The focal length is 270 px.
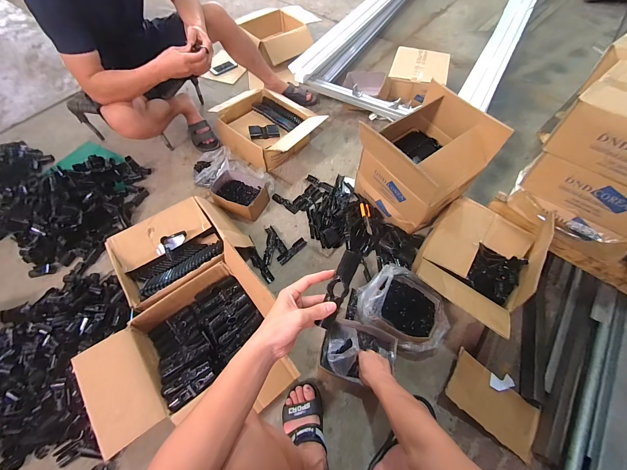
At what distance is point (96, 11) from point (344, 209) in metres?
1.025

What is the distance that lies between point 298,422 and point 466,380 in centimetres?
46.9

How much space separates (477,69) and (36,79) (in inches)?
92.97

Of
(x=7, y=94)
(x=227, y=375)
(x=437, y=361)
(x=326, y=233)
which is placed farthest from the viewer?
(x=7, y=94)

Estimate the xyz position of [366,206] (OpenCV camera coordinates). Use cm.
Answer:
(21.0, -11.5, 108.4)

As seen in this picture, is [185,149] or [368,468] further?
[185,149]

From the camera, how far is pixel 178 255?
36.66 inches

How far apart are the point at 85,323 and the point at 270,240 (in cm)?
61.6

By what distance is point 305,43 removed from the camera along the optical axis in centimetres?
157.7

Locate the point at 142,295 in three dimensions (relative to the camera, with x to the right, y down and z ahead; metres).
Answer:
(-0.539, 0.191, 0.862)

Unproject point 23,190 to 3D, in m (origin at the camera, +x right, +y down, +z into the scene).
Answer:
(-1.184, -0.182, 1.117)

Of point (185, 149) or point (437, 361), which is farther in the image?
point (185, 149)

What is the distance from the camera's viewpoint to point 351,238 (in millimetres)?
1007

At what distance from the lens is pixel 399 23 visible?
5.999 feet

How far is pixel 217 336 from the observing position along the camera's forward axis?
0.766 meters

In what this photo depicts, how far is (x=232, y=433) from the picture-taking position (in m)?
0.366

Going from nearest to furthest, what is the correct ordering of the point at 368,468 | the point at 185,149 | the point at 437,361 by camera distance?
the point at 368,468, the point at 437,361, the point at 185,149

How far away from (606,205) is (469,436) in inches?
27.58

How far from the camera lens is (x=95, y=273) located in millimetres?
964

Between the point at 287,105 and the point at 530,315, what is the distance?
1264 mm

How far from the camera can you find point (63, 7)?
79.8 centimetres

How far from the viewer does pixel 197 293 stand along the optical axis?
87.5cm
